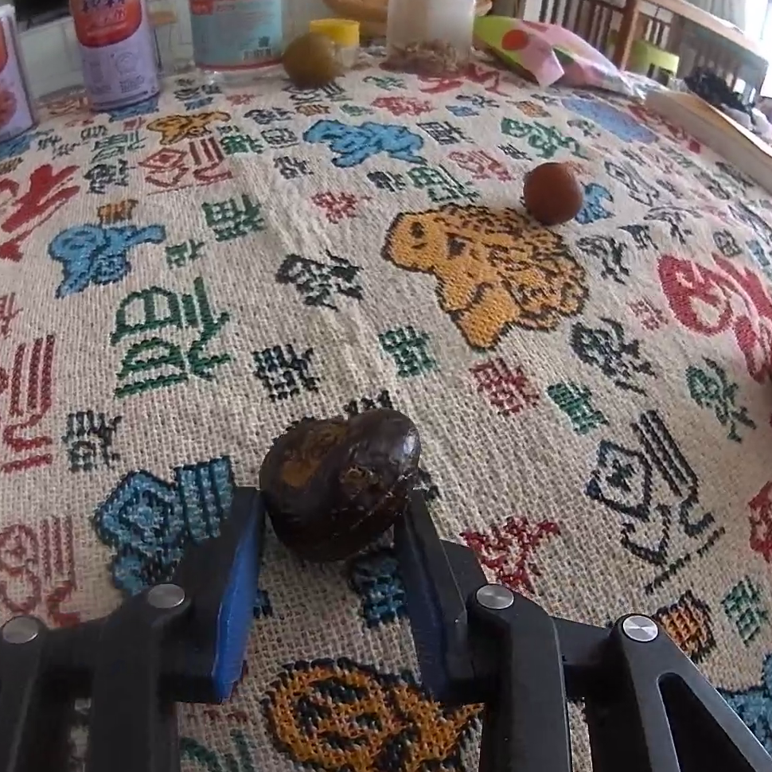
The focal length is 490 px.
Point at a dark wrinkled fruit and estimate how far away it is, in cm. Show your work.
Position in the image: (338, 481)
Opposite edges: (263, 497), (418, 476)
Apparent size = √((418 − 263)² + (497 − 476)²) = 156 px
Physical size ≈ 3.7 cm
Depth = focal length × physical size / apparent size = 490 × 3.7 / 156 = 11.6 cm
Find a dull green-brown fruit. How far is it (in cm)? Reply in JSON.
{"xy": [312, 64], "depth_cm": 33.4}
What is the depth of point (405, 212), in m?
0.228
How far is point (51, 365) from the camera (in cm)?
16.6
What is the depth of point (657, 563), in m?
0.118
